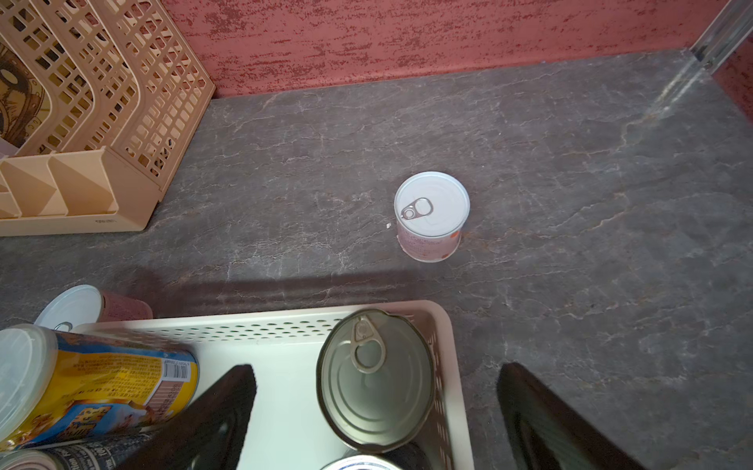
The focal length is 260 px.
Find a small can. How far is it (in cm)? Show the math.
Location: (432, 201)
Edge pixels: (396, 216), (467, 216)
Apparent span = 467 − 396 = 71 px
Real span ≈ 6.9 cm
Distance = focal length × real span / apparent span = 260 × 6.9 / 71 = 25.3 cm
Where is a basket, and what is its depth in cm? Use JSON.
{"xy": [275, 341], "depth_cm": 28.0}
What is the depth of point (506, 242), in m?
0.303
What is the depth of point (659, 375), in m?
0.229
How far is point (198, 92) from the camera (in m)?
0.497
